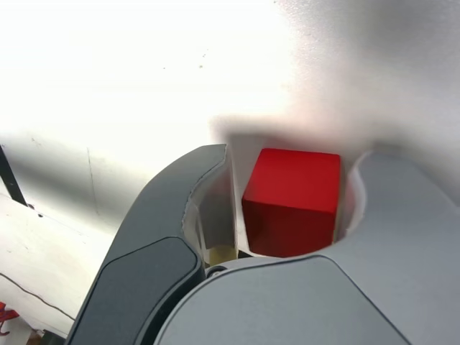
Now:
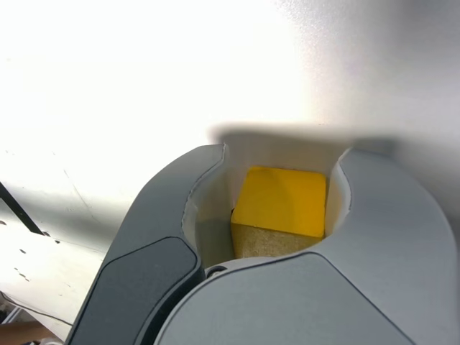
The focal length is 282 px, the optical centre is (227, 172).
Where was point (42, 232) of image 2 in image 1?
[26, 204]
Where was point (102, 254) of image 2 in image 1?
[86, 238]
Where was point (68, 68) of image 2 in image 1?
[150, 120]
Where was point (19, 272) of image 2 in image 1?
out of view
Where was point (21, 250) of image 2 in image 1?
out of view
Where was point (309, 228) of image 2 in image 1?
hidden
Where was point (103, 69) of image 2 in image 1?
[184, 135]
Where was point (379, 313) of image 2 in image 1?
on the gripper
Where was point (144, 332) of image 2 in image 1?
on the gripper
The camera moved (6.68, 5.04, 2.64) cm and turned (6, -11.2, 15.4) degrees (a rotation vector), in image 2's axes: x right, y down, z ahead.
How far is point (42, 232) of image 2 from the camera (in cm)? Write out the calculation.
Same point in image 1: (26, 204)
Lens distortion: small
With the camera's turn undone = (26, 204) rotated by (-6, 11.2, -15.4) degrees = (113, 271)
Disparity in x = 113 - 42 = 71 px
Pixels from centre = 113 - 227 = -114 px
Depth = (focal length × move right - pixels from centre × move ahead) / disparity = (282 × 6.68 - (-114) × 2.64) / 71 = (1883.76 - (-300.96)) / 71 = 2184.72 / 71 = 30.8 cm
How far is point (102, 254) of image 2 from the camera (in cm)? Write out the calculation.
Same point in image 1: (86, 238)
Lens distortion: small
With the camera's turn undone = (86, 238) rotated by (-6, 11.2, -15.4) degrees = (170, 291)
Disparity in x = 170 - 102 = 68 px
Pixels from centre = 170 - 227 = -57 px
Depth = (focal length × move right - pixels from centre × move ahead) / disparity = (282 × 6.68 - (-57) × 2.64) / 68 = (1883.76 - (-150.48)) / 68 = 2034.24 / 68 = 29.9 cm
